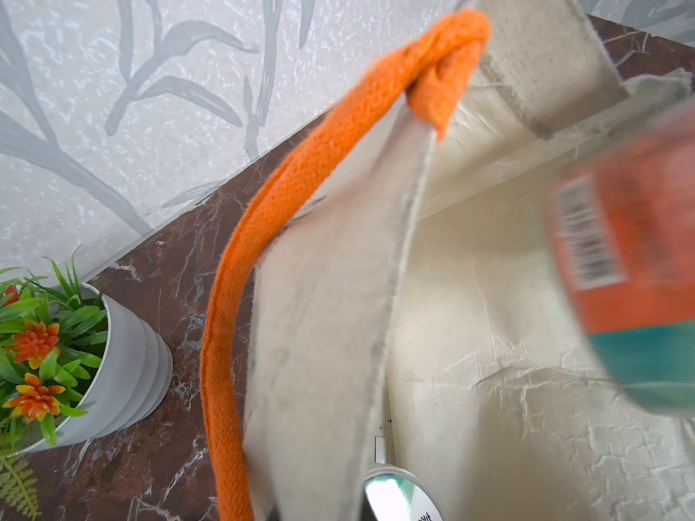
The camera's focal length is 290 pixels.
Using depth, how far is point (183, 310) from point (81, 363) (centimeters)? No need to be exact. 15 cm
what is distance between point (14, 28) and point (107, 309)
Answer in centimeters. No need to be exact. 25 cm
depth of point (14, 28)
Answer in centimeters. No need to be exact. 23 cm
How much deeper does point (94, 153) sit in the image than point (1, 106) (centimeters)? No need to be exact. 7 cm
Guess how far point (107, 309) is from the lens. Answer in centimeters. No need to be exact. 23 cm
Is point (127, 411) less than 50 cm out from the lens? yep
